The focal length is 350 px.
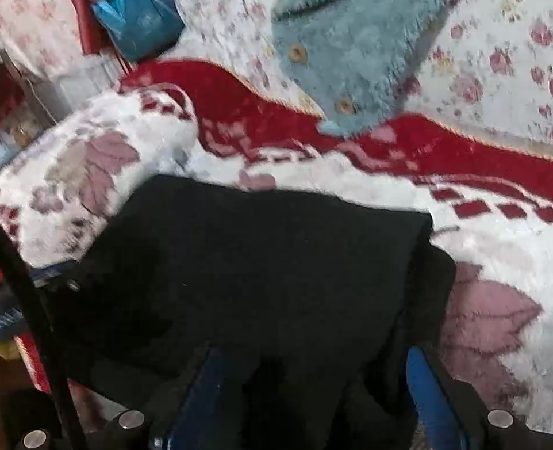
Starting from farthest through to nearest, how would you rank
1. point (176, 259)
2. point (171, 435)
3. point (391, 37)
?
point (391, 37), point (176, 259), point (171, 435)

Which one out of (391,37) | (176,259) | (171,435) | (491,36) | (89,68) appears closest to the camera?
(171,435)

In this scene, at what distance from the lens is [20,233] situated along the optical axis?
401mm

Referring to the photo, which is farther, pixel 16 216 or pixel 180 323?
pixel 16 216

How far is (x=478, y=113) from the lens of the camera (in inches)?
12.91

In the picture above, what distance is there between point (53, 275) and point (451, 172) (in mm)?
315

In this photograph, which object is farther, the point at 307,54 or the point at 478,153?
the point at 307,54

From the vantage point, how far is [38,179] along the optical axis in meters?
0.45

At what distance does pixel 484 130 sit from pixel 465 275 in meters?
0.22

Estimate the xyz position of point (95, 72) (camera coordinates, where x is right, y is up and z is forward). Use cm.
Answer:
(-73.1, 61.7, 119.3)

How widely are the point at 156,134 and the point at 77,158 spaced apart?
12.4 cm

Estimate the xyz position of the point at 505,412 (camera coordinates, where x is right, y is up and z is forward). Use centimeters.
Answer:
(5.6, -4.5, 6.5)

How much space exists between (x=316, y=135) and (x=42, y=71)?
1362 millimetres

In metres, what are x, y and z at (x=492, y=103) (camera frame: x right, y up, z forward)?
(0.225, 0.135, 0.311)

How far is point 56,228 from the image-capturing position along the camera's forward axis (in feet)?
1.36

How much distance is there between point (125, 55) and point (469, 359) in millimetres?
1165

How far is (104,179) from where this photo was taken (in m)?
0.45

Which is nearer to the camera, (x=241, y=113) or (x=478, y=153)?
(x=478, y=153)

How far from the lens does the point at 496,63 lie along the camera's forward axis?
293 mm

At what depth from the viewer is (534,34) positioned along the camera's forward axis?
25.4 cm

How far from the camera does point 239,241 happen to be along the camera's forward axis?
185 millimetres

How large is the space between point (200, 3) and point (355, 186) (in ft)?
2.07

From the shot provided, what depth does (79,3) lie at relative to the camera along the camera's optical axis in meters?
0.73
